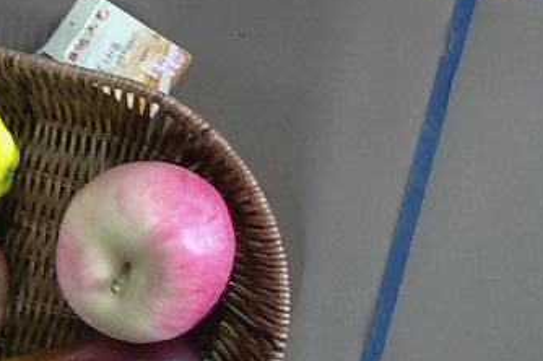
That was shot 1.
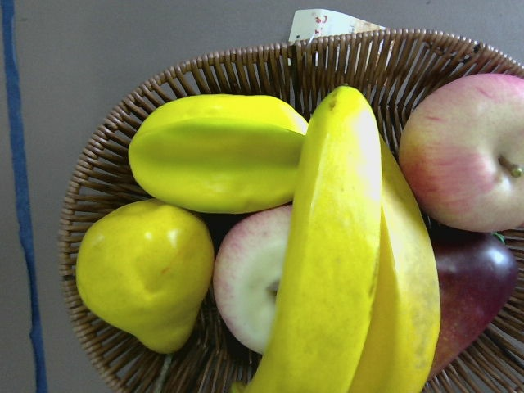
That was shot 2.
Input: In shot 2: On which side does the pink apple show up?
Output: right
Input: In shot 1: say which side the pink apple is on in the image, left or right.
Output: left
